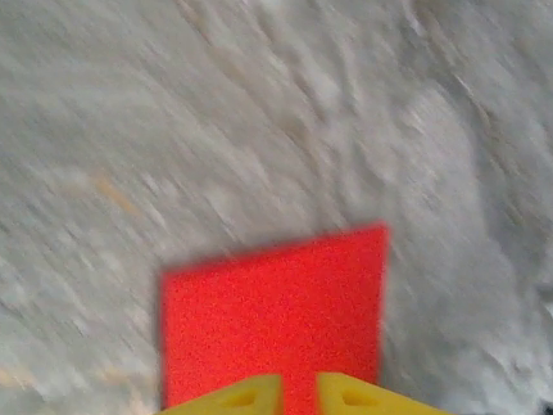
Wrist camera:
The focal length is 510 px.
**Question:** Using depth, how far is point [526, 386] from the paper at [273, 294]?
**Answer:** ~242mm

**Question:** camera to point [122, 195] longer than camera to point [307, 108]? True or false?
**Answer:** false

**Question:** What distance is the paper at [273, 294] from the camera at?
**Answer:** ~167mm

**Question:** Is point [57, 95] farther from the camera than point [422, 274], or is it the other way around?
**Answer:** point [422, 274]

